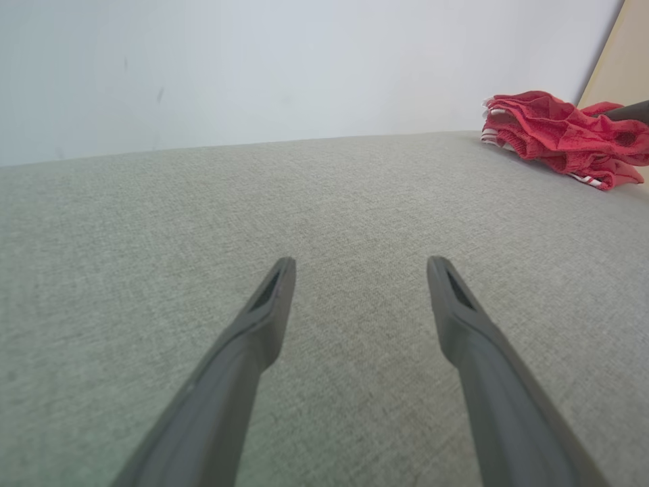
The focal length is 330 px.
1. Given the garment at (566, 138) and the spot at (55, 447), return the one farther from the camera.
The garment at (566, 138)
2. distance from camera to the spot at (599, 216)?
24.0 centimetres
3. Of the spot at (137, 101) and the spot at (591, 128), which one is farther from the camera?
The spot at (137, 101)
